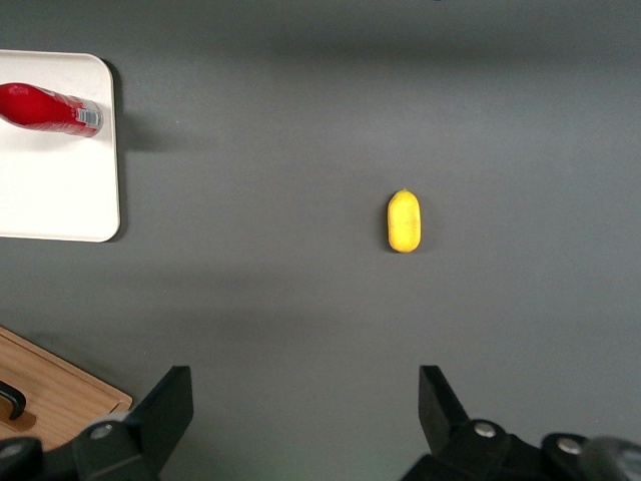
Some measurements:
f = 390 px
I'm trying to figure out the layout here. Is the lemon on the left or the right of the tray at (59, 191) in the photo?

right

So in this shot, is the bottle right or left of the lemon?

left

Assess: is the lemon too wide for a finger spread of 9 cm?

no

